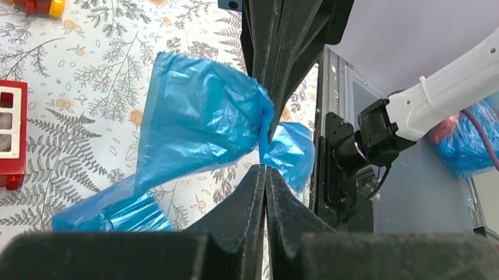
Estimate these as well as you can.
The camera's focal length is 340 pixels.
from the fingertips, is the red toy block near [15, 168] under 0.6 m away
yep
